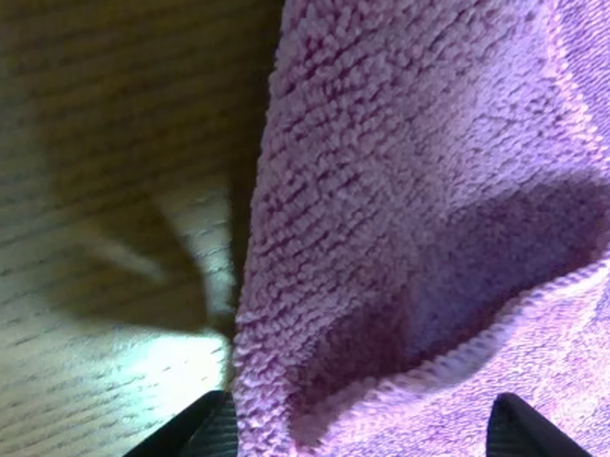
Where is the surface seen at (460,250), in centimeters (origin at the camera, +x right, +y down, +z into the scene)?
(3.3, 0.5, 10.0)

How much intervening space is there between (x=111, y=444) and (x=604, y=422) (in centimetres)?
14.7

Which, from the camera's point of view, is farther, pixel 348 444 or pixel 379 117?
pixel 348 444

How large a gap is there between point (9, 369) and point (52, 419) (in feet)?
0.05

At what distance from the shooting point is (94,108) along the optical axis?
0.09m

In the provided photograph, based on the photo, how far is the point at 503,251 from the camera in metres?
0.10

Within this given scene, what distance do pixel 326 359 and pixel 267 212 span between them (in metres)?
0.03

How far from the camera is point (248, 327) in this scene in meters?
0.09

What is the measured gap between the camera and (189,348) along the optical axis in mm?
109

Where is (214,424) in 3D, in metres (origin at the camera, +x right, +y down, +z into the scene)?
(-0.016, 0.034, 0.087)

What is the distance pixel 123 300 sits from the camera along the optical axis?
0.334 ft

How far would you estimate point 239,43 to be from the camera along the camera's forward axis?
89 mm

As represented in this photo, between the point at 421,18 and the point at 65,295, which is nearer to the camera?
the point at 421,18

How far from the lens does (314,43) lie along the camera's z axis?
0.07 metres

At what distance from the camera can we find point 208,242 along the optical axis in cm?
10.1

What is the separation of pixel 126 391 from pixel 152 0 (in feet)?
0.26

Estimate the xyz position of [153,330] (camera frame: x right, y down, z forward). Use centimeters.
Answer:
(-3.1, 2.1, 10.5)

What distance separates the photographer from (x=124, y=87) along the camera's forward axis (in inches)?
3.47

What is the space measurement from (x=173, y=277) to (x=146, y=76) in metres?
0.04

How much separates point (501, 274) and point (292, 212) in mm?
50
